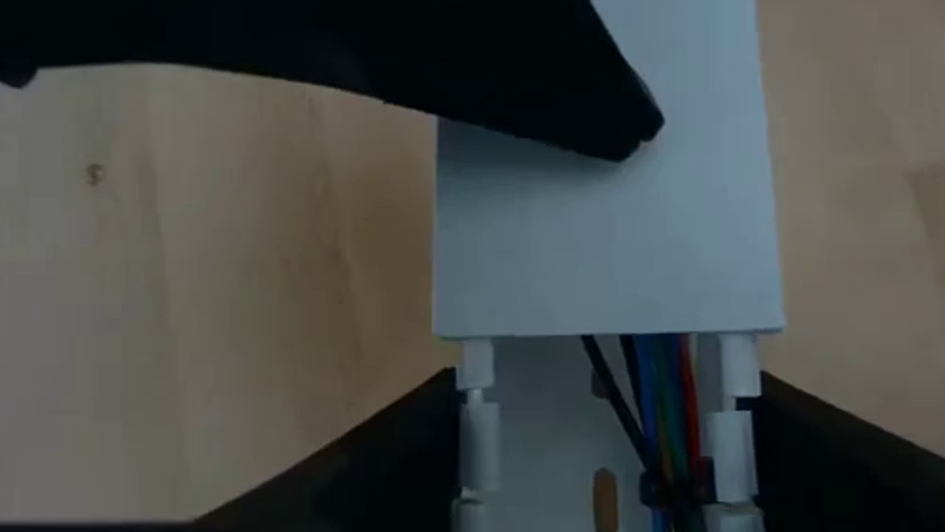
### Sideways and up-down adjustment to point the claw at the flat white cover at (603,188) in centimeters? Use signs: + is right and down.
-0.3, -3.9

